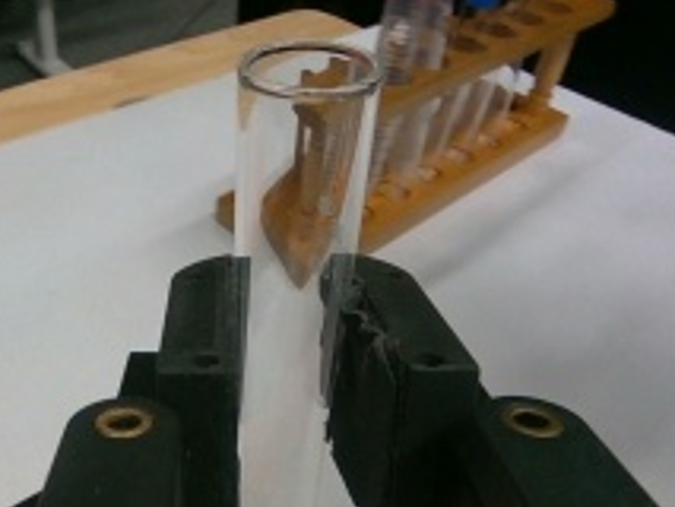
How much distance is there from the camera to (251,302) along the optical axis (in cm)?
8.2

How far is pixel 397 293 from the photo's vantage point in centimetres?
9.4

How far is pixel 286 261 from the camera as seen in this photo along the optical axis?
0.079m

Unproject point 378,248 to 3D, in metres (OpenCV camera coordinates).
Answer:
(0.019, -0.002, 0.351)

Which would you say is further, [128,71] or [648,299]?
[128,71]

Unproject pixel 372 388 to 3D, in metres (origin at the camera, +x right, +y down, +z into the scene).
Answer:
(0.004, 0.016, 0.083)

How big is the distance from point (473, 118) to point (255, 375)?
328 mm

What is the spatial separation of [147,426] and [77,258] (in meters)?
0.259

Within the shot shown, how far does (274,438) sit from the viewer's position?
3.62 inches

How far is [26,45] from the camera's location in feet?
5.743

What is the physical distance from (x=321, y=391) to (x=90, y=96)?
0.431 metres

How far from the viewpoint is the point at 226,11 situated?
2.255m

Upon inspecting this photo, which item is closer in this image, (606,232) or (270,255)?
(270,255)

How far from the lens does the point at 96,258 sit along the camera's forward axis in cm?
30.8

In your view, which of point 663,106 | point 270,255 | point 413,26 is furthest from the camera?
point 663,106

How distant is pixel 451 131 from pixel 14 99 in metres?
0.290

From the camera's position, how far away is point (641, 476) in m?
0.271
